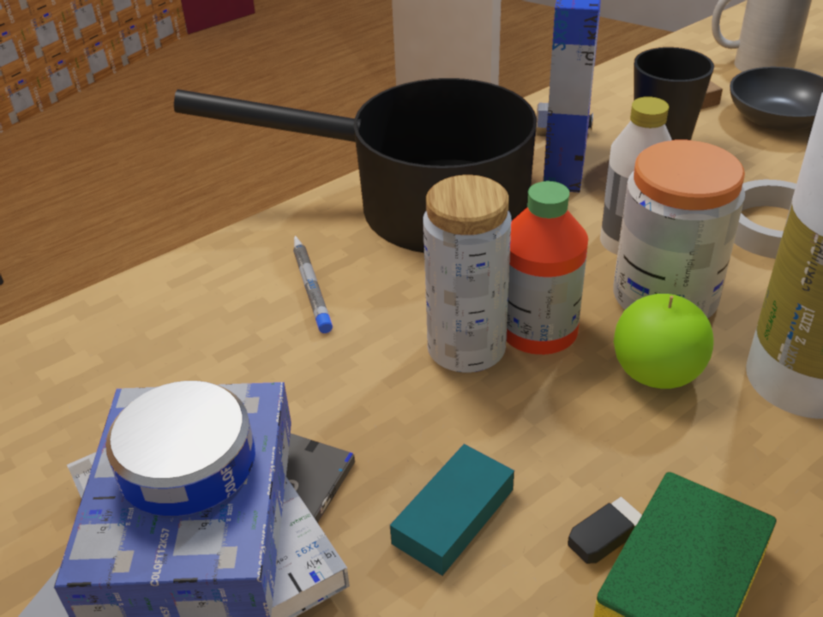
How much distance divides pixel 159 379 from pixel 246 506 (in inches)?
8.89

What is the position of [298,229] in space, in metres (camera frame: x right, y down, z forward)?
(-0.109, -0.077, 0.885)

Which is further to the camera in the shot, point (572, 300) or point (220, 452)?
point (572, 300)

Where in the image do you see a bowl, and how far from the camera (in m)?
[777,97], 1.038 m

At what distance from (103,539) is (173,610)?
0.190 ft

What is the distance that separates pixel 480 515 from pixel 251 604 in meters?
0.16

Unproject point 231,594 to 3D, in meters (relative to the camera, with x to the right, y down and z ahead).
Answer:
(-0.101, 0.161, 0.513)

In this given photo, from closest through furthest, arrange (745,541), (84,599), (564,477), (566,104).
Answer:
(84,599) < (745,541) < (564,477) < (566,104)

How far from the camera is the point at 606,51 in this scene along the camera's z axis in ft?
10.70

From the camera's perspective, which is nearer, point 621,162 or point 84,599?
point 84,599

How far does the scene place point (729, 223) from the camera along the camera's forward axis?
0.69 meters

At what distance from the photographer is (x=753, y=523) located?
1.859 ft

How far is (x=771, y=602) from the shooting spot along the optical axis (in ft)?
1.84

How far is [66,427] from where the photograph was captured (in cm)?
69.6

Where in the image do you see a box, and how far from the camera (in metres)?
(182, 550), 0.519 metres

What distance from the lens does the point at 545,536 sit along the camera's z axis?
605 millimetres

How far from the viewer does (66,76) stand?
3.10 m

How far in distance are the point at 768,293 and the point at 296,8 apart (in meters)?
3.30

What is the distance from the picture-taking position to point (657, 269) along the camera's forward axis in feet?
2.36
